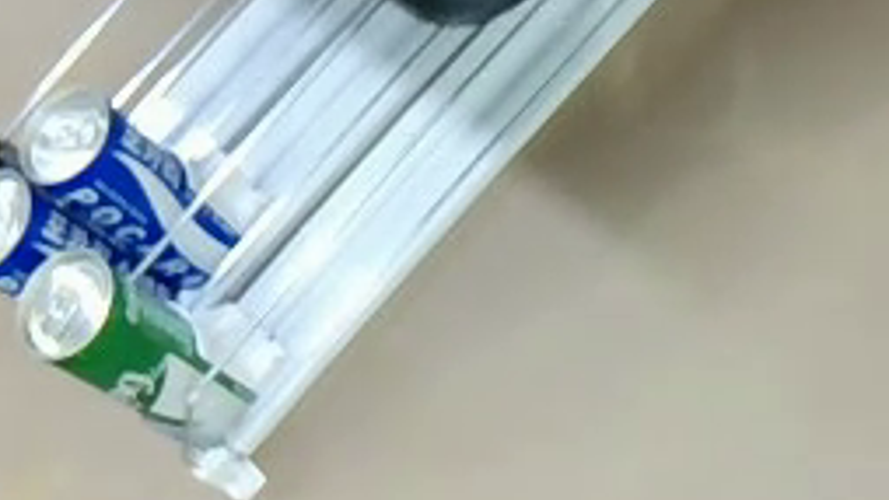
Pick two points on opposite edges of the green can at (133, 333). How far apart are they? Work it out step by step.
Real size ≈ 5.1 cm
Opposite edges: (99, 389), (159, 294)
Size in the image = √((159 − 99)² + (389 − 294)²) = 112 px
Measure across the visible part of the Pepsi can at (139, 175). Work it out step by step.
Real size ≈ 5.5 cm
Opposite edges: (89, 228), (167, 147)
Size in the image = √((167 − 89)² + (228 − 147)²) = 112 px
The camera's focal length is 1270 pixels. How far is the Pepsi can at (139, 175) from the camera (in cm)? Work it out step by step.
Depth = focal length × real size / size in the image = 1270 × 5.5 / 112 = 62.4 cm
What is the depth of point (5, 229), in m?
0.553
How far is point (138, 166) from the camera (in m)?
0.583
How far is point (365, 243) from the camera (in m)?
0.656
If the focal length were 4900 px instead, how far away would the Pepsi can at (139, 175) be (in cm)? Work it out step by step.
Depth = focal length × real size / size in the image = 4900 × 5.5 / 112 = 240.6 cm
